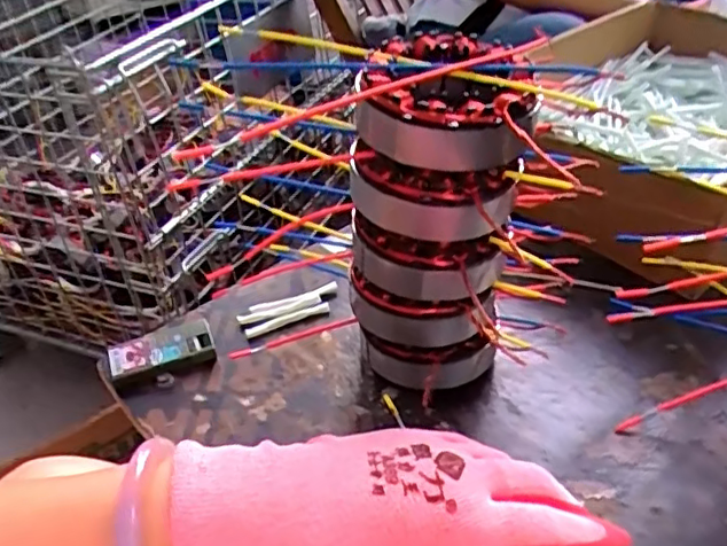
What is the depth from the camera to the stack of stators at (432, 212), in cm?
37.4
